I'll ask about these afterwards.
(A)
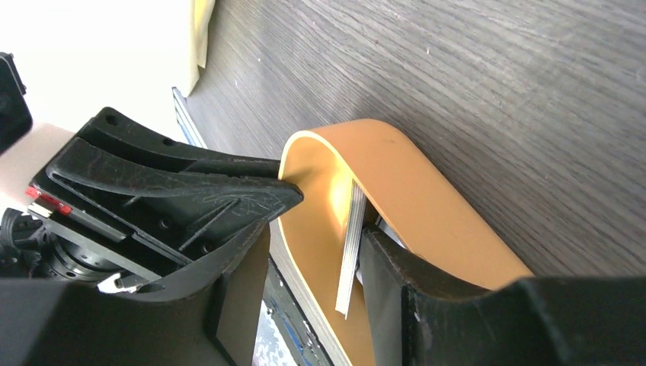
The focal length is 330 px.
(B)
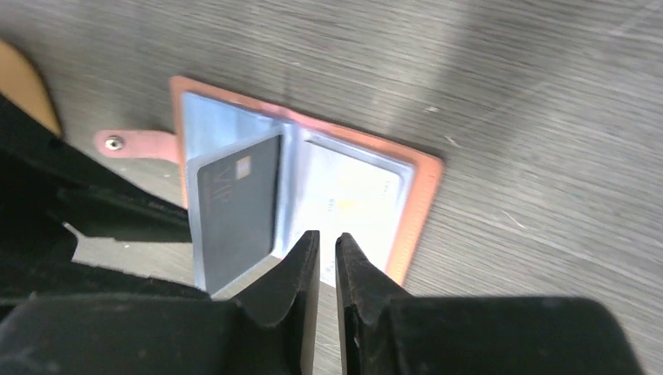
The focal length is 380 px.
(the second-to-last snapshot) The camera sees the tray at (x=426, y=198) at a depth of 12.1 cm.
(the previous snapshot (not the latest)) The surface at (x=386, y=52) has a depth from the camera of 14.7 cm.
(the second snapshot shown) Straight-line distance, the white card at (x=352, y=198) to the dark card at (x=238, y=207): 5.8 cm.
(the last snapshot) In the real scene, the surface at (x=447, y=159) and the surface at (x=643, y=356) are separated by 13.7 cm, point to point.
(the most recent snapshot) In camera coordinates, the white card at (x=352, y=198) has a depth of 19.9 cm.
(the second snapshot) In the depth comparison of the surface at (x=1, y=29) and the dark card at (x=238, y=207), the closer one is the dark card at (x=238, y=207).
